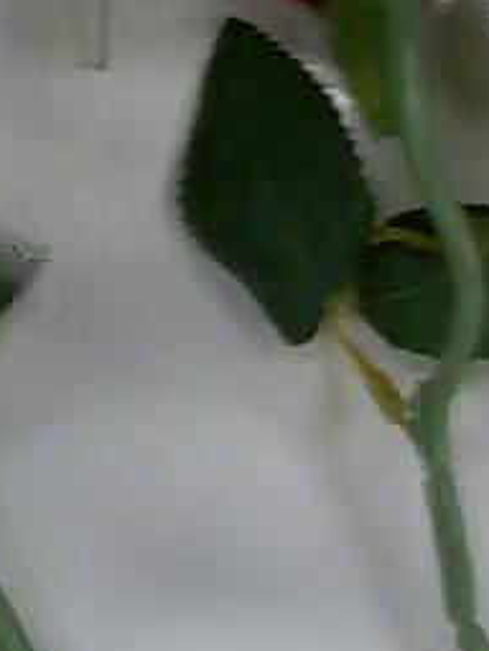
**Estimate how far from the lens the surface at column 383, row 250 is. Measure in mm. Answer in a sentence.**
I'd say 176 mm.

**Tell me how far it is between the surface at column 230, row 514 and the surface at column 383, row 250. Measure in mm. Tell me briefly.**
53 mm

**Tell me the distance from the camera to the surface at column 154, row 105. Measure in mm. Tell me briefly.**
Maybe 178 mm.

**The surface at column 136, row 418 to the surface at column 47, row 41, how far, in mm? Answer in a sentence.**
I'd say 66 mm.

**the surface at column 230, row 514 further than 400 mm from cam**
No

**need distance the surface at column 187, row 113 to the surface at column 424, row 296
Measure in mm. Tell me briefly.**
Approximately 53 mm.

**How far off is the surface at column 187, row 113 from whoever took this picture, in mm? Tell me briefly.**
Depth: 179 mm.

